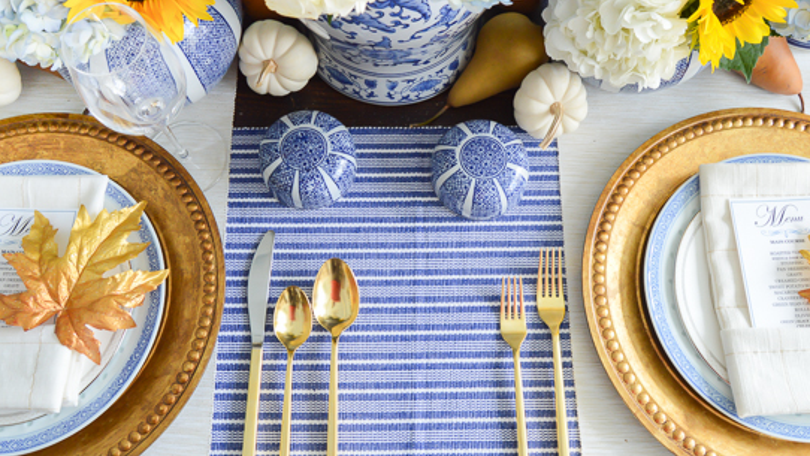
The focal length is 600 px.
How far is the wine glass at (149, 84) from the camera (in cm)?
63.7
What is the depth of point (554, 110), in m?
0.715
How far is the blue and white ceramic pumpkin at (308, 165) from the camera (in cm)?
68.2
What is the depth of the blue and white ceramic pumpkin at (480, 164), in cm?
67.8
